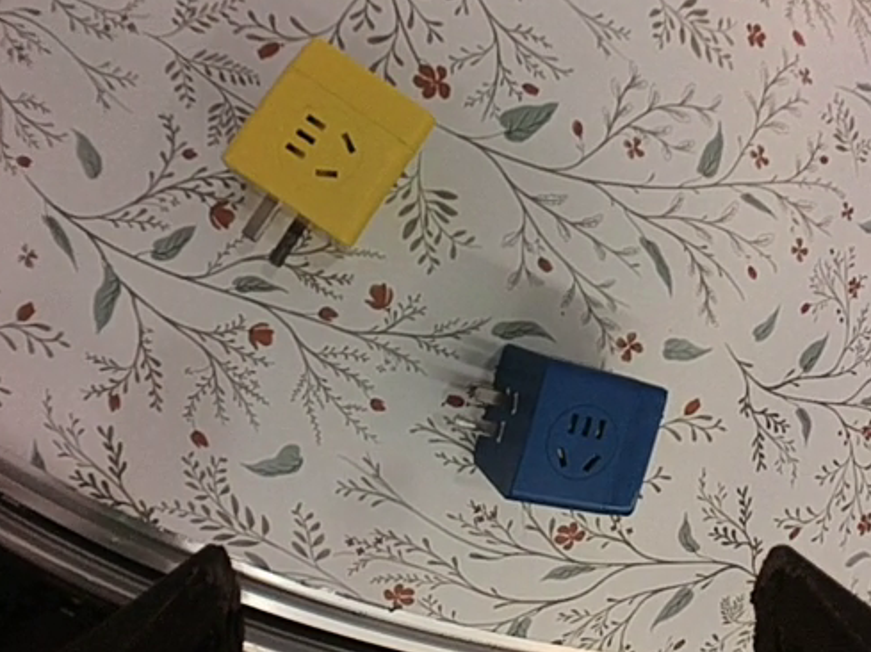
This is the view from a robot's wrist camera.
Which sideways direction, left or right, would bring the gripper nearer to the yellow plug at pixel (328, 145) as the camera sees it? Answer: left
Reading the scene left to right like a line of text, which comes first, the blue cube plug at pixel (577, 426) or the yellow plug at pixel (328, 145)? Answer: the yellow plug
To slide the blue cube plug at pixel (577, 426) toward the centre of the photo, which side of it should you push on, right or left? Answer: right
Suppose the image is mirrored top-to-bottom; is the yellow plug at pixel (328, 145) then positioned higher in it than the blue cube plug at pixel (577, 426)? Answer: no
